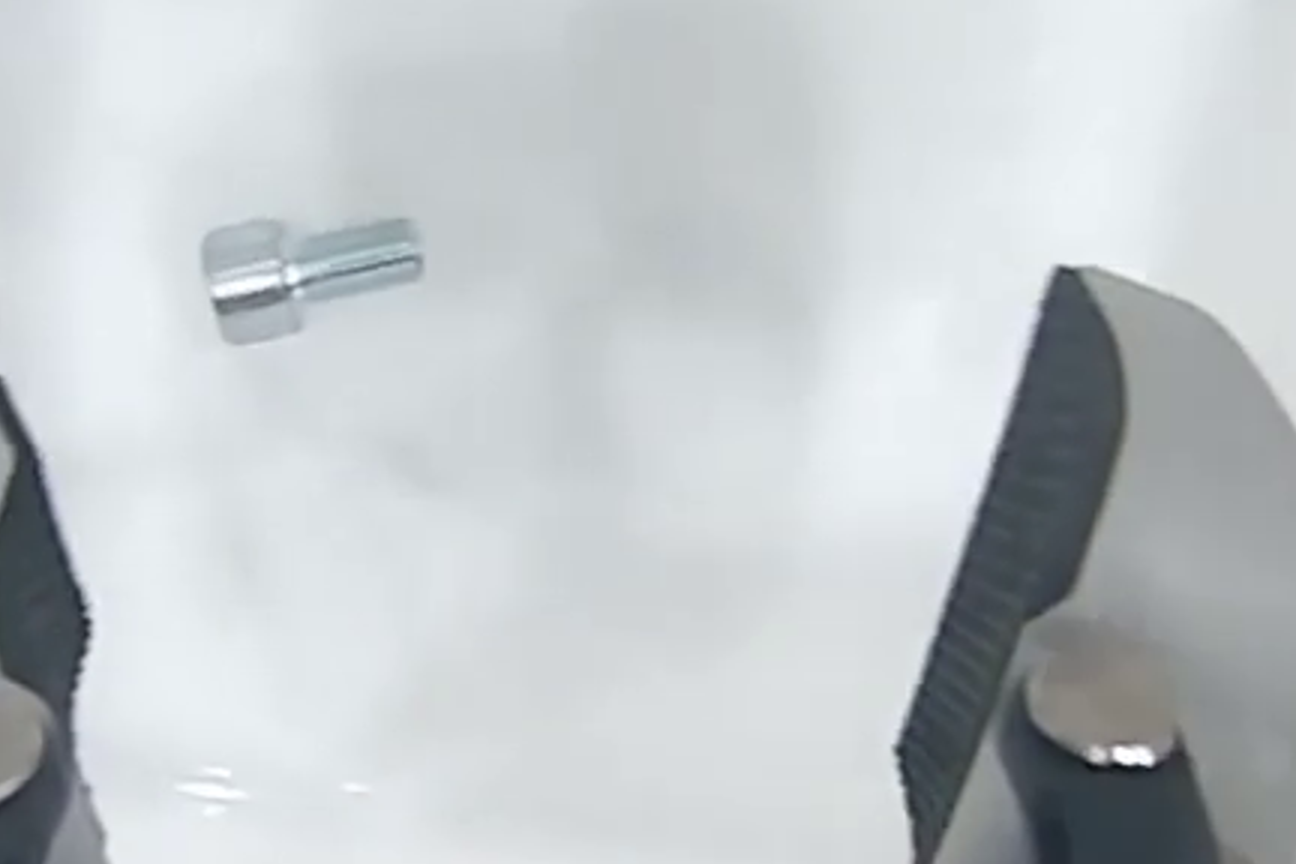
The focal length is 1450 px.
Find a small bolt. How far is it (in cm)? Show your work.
Position in the image: (316, 268)
Edge pixels: (204, 294), (421, 246)
Span in pixels = √((421 - 204)² + (294 - 246)²) = 222 px
Real span ≈ 2.5 cm
Distance = focal length · real span / span in pixels = 1450 · 2.5 / 222 = 16.3 cm
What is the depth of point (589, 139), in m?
0.151
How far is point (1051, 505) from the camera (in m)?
0.096
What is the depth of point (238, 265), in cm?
15.9
